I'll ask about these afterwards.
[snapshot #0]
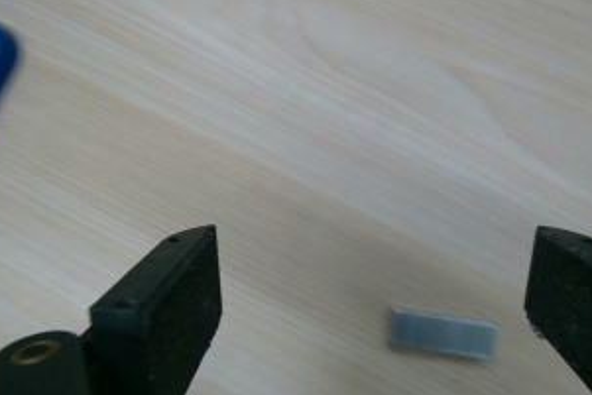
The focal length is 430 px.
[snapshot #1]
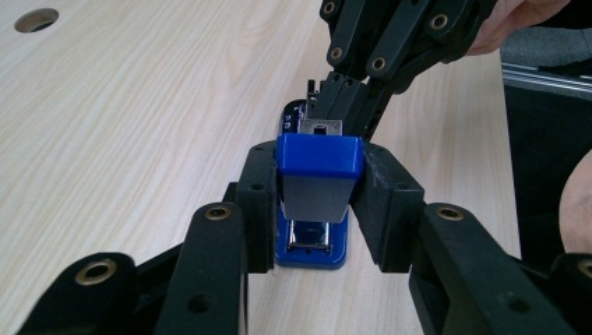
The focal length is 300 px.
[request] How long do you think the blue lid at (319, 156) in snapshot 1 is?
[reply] 2.5cm
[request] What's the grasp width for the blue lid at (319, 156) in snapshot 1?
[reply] 1.1cm
